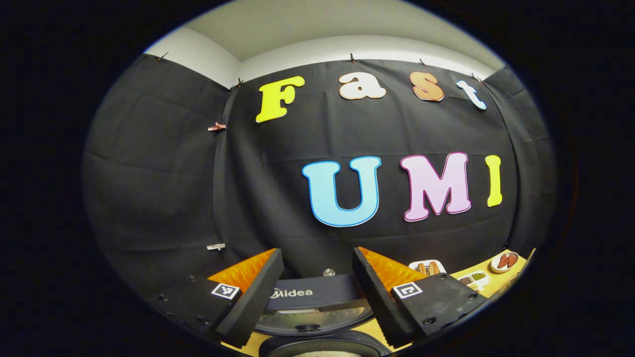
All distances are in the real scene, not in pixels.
Can you estimate how far point (x=234, y=282) is from point (x=218, y=206)?
=> 747 mm.
How far is point (x=234, y=282) from me, looking through this camera?
=> 77 mm.
How far is point (x=219, y=266) located from point (x=407, y=280)?
=> 847 mm.
Between point (x=219, y=266) and point (x=407, y=280), what's closest to the camera?
=> Point (x=407, y=280).
